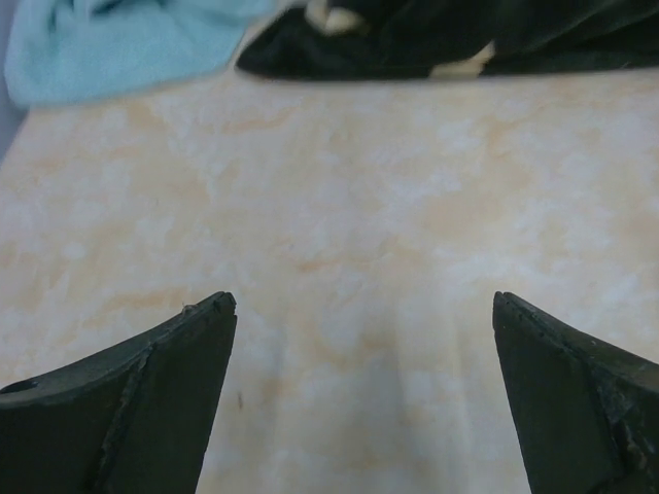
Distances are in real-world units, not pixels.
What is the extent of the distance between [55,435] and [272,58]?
342 millimetres

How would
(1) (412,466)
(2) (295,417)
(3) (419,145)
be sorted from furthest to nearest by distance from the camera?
1. (3) (419,145)
2. (2) (295,417)
3. (1) (412,466)

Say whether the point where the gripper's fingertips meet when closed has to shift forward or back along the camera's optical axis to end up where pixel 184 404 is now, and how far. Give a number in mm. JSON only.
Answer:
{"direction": "back", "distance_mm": 37}

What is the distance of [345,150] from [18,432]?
0.872ft

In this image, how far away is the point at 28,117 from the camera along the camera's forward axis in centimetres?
38.2

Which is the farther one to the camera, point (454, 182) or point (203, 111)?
point (203, 111)

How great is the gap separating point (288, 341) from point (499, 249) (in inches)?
5.01

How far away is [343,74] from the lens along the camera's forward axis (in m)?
0.341

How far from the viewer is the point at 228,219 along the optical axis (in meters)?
0.289

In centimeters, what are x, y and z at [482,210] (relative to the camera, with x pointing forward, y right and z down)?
(26.0, 9.2, -2.2)

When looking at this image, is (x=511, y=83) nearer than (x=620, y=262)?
No

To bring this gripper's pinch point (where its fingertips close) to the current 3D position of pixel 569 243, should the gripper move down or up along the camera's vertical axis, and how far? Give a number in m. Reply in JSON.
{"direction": "up", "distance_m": 0.021}

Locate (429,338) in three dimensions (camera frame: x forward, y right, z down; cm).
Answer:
(22.5, 5.2, 4.7)

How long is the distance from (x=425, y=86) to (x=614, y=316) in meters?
0.205

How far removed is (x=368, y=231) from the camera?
0.873 feet

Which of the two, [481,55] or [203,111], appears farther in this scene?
[203,111]

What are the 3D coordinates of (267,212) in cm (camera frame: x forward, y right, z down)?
(28.7, -3.9, -2.2)

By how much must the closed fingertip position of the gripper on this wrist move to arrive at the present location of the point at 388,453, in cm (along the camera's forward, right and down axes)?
(5.1, 1.6, 7.5)

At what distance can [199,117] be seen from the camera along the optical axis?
1.143 feet

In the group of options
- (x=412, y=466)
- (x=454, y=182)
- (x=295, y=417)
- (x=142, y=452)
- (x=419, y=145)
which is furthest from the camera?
(x=419, y=145)

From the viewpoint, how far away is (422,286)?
241 mm

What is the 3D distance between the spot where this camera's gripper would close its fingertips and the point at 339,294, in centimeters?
9.9

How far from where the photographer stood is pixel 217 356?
0.135m

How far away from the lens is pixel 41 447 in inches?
2.54

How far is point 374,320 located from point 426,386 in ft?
0.143

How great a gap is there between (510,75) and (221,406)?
294 mm

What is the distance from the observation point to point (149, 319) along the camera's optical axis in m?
0.259
